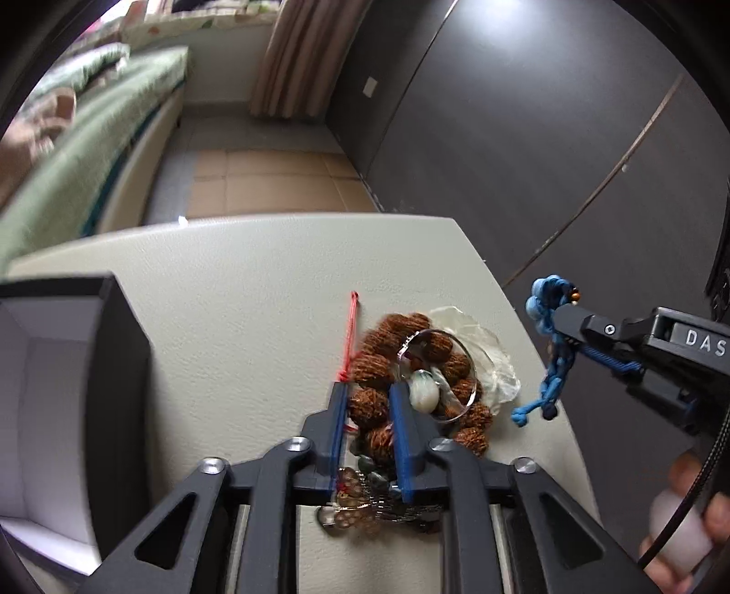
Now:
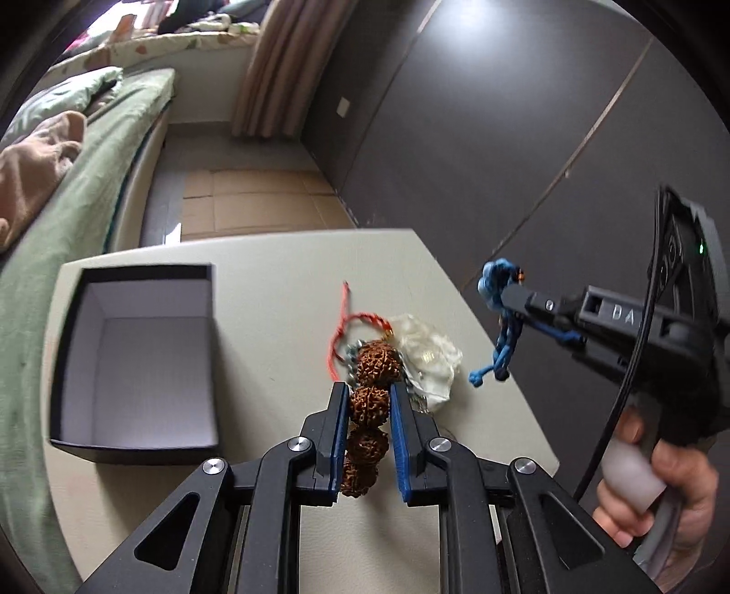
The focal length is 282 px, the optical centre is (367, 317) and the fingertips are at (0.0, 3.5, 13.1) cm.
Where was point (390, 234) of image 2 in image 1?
[420, 221]
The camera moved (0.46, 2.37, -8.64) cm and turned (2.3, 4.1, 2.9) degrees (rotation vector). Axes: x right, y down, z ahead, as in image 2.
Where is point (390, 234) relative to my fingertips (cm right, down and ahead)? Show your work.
In image 1: (420, 221)
Lens distortion: too large to triangulate
Depth by eye ≈ 35.1 cm
Right of the camera ≈ 2.9 cm
Down from the camera ≈ -10.7 cm
Offset = (right, down, depth) - fingertips = (2.9, -10.7, 35.1) - (0.0, 3.5, 13.1) = (2.9, -14.2, 22.0) cm
If I closed now, would that point be between the fingertips? no
